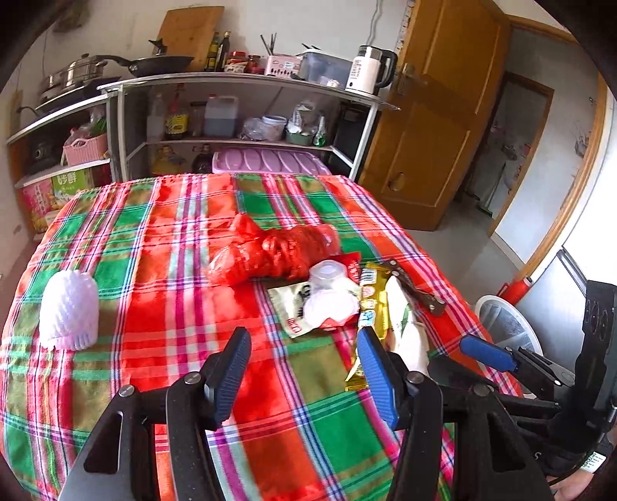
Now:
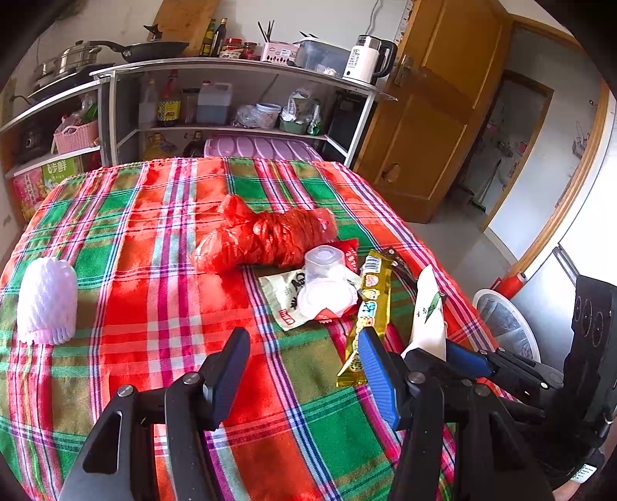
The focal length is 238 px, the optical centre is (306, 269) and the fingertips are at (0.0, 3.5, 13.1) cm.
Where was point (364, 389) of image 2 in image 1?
[365, 391]
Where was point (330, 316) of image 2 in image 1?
[334, 324]
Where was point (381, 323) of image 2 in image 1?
[380, 329]
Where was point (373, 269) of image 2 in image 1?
[370, 280]
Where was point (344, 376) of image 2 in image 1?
[352, 381]
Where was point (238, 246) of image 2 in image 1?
[249, 261]
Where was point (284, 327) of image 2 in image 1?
[292, 334]
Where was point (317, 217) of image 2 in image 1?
[321, 233]
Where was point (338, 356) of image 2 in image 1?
[342, 361]
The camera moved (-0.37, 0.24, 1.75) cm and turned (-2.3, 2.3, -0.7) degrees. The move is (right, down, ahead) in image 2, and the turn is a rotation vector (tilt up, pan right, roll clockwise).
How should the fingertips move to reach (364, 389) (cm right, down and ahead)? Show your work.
Same point in image 1: (365, 391)
Lens distortion: noticeable, but triangulation still works here
Without the rotation = (365, 391) rotated by (2.3, -2.3, 0.7) degrees = (353, 379)
Shift in x = 353 - 364 = -11 px
Pixels from centre = 353 - 306 = 47 px
Depth = (focal length * move right - pixels from centre * move ahead) / shift = (238 * (-0.37) - 47 * 1.75) / (-11) = (-88.06 - 82.25) / (-11) = -170.31 / (-11) = 15.5 cm
Right of the camera: about 4.3 cm
Down from the camera: about 8.8 cm
Offset = (right, down, depth) - fingertips = (4.3, 8.8, 15.5) - (0.0, 3.5, 13.1) = (4.3, 5.3, 2.4) cm
Is that point where the fingertips would close? no
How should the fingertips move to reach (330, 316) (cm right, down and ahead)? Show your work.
Same point in image 1: (334, 324)
Lens distortion: small
Without the rotation = (334, 324) rotated by (2.3, -2.3, 0.7) degrees = (324, 314)
Shift in x = 324 - 330 = -6 px, too small to triangulate
Depth by eye: about 17.0 cm
Right of the camera = (x - centre x) * depth / focal length = (330 - 306) * 17.0 / 238 = 1.7 cm
Down from the camera = (y - centre y) * depth / focal length = (316 - 269) * 17.0 / 238 = 3.4 cm
Offset = (right, down, depth) - fingertips = (1.7, 3.4, 17.0) - (0.0, 3.5, 13.1) = (1.7, -0.1, 3.9) cm
Is that point where the fingertips would close? no
